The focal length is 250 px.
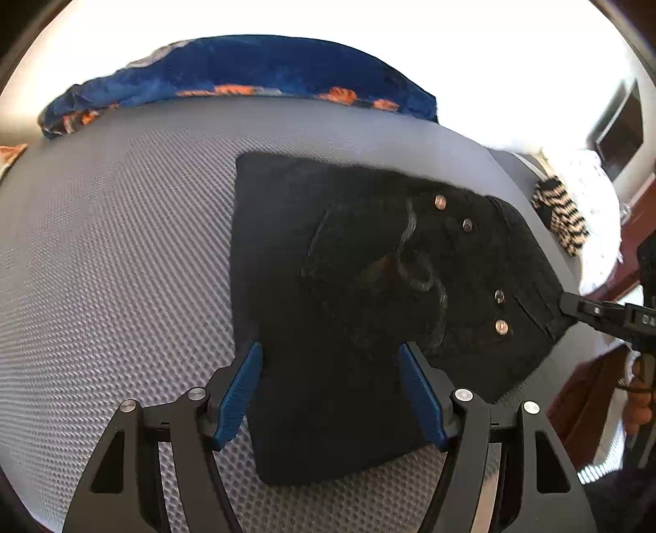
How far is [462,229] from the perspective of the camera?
8.00 inches

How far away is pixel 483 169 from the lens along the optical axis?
1.527ft

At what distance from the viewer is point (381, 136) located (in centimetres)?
36.2

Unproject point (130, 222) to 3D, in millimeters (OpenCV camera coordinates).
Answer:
(-178, -50, 173)

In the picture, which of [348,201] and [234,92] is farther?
[234,92]

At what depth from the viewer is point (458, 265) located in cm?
19.0

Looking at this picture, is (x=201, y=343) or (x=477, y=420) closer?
(x=477, y=420)

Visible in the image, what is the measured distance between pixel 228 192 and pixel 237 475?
23.2 centimetres

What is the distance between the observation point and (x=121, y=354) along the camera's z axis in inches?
4.89

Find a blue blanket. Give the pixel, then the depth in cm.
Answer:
(246, 69), 27.9 cm

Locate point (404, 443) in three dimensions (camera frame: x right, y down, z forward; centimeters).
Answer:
(4.7, 10.1, 12.5)

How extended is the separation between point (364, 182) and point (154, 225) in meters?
0.19

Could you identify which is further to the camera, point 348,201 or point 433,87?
point 433,87

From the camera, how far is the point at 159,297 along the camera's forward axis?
152mm

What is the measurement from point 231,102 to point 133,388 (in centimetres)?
40.1

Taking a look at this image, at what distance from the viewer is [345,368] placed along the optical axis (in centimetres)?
13.7

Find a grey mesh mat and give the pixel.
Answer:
(123,254)

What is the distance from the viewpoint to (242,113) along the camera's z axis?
11.67 inches

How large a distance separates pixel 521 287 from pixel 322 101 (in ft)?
1.40
